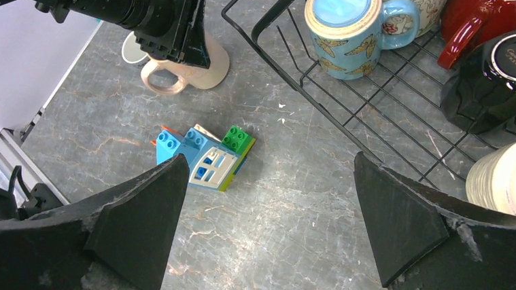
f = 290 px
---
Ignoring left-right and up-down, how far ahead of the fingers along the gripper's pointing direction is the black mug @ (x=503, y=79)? About 0.112 metres.
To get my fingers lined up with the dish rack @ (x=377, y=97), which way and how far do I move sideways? Right: 0.149 metres.
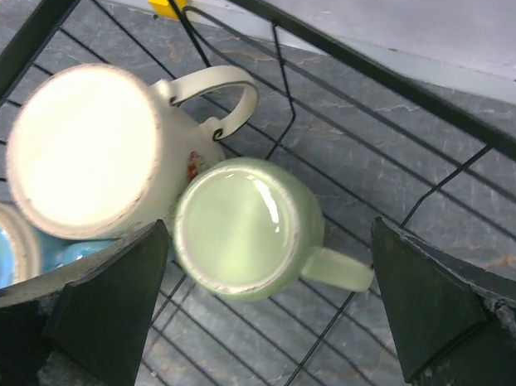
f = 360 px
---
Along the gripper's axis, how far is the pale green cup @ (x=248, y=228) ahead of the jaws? About 0.025 metres.
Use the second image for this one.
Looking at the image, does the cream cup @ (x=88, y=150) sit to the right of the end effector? No.
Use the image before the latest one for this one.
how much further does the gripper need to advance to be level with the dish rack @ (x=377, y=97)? About 0.214 metres.
